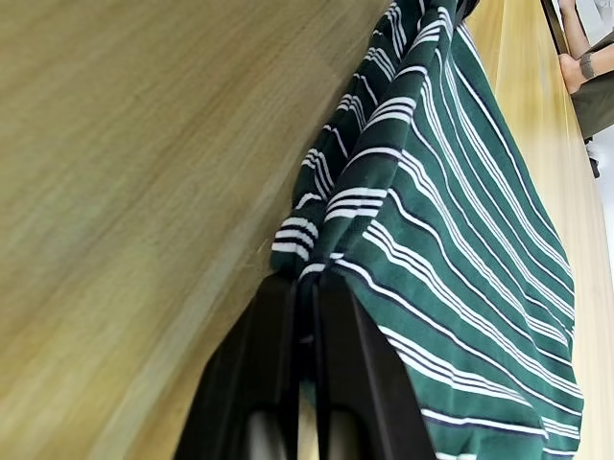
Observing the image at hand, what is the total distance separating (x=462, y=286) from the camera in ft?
0.543

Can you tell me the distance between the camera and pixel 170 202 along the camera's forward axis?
0.308 feet

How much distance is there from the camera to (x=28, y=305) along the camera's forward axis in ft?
0.233

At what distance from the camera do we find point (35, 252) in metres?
0.073

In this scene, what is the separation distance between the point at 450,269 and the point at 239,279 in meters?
0.116

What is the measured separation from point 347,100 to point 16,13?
0.386 ft

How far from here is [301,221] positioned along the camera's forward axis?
0.101m

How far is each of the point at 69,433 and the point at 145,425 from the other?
0.018 m

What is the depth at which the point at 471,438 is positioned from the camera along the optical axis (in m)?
0.143

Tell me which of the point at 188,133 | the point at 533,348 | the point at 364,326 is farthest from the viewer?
the point at 533,348

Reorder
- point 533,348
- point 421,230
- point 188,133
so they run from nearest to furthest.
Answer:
1. point 188,133
2. point 421,230
3. point 533,348

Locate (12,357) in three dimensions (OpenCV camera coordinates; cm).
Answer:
(-7.0, 2.6, 6.8)

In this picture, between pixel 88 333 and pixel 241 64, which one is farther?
pixel 241 64

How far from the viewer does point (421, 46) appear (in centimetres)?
15.1

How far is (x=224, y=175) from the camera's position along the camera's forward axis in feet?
0.347

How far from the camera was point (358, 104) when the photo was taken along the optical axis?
0.137m

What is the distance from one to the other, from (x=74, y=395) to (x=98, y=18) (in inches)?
4.34

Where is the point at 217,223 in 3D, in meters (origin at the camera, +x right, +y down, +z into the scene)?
(-0.031, -0.008, 0.101)

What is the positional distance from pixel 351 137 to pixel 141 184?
0.086 metres

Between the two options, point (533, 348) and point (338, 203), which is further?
point (533, 348)

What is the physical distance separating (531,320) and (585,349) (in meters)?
0.191

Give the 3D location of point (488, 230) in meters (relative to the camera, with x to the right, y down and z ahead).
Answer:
(0.128, -0.012, 0.206)

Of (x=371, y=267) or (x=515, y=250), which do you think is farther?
(x=515, y=250)
